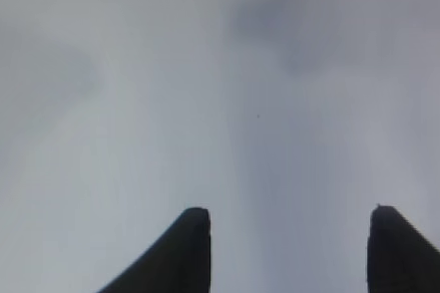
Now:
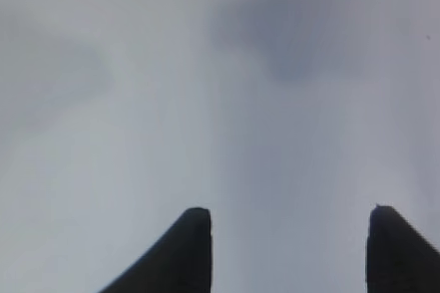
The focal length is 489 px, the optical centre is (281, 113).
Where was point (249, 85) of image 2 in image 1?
[262, 114]
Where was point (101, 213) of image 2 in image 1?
[129, 234]
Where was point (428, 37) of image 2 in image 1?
[427, 65]
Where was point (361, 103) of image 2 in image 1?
[366, 127]
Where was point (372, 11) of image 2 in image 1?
[374, 43]
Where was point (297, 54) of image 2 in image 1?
[306, 84]
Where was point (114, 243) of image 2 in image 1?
hidden
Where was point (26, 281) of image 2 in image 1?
out of view
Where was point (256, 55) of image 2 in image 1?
[268, 86]
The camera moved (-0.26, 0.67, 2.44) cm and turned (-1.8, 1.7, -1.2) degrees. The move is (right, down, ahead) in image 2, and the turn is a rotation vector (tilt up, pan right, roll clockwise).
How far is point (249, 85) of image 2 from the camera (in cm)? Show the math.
Same point in image 1: (262, 114)
Lens distortion: small
Without the rotation = (262, 114) rotated by (1.8, -1.7, 1.2) degrees = (248, 98)
Parallax in y = 98 - 85 = 13 px
Pixels from centre = 98 - 113 = -15 px
Depth = (focal length × move down - pixels from centre × move ahead) / parallax = (489 × 0.67 - (-15) × 2.44) / 13 = (327.63 - (-36.6)) / 13 = 364.23 / 13 = 28.0 cm
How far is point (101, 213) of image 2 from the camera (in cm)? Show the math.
Same point in image 1: (129, 234)
Lens distortion: small
Without the rotation = (129, 234) rotated by (1.8, -1.7, 1.2) degrees = (112, 216)
Parallax in x = 112 - 101 = 11 px
Pixels from centre = 112 - 281 = -169 px
Depth = (focal length × move right - pixels from centre × move ahead) / parallax = (489 × (-0.26) - (-169) × 2.44) / 11 = (-127.14 - (-412.36)) / 11 = 285.22 / 11 = 25.9 cm
